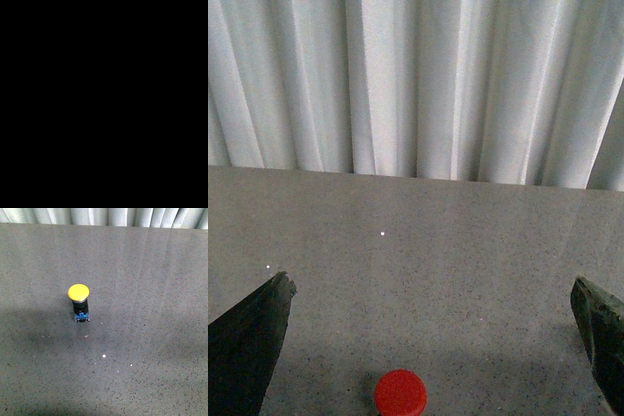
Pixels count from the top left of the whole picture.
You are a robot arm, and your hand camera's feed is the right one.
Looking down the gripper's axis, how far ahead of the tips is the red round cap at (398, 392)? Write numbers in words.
seven centimetres

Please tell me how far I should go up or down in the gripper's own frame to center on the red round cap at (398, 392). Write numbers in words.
down by sixteen centimetres

